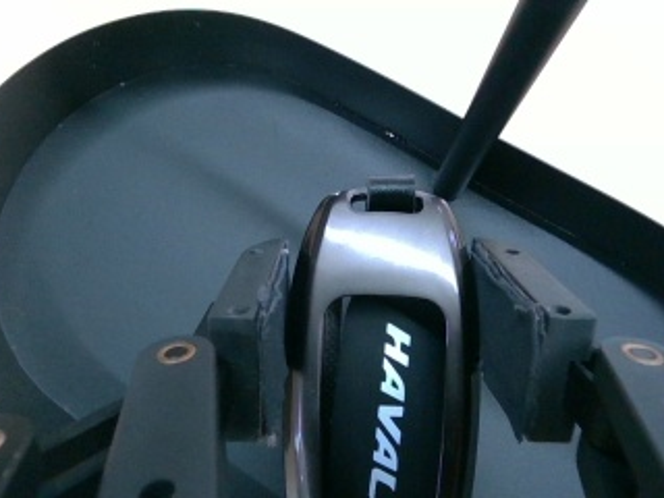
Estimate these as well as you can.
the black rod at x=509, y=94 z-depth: 0.114 m
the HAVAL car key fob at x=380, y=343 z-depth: 0.085 m
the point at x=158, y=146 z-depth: 0.184 m
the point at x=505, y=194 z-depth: 0.173 m
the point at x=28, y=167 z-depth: 0.179 m
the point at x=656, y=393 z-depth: 0.056 m
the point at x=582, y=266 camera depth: 0.167 m
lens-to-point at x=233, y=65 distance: 0.190 m
